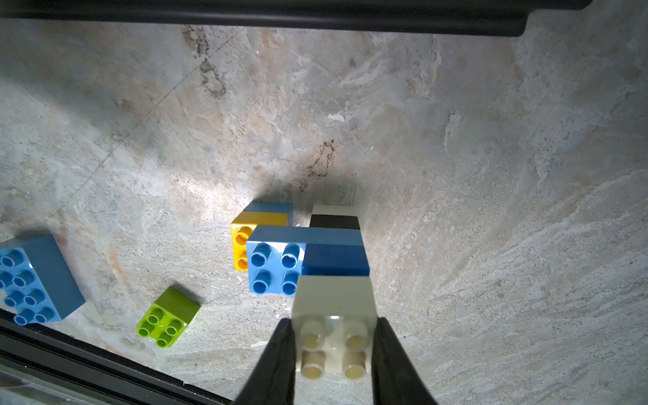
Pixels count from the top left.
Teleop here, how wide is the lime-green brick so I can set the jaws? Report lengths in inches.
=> 1.3
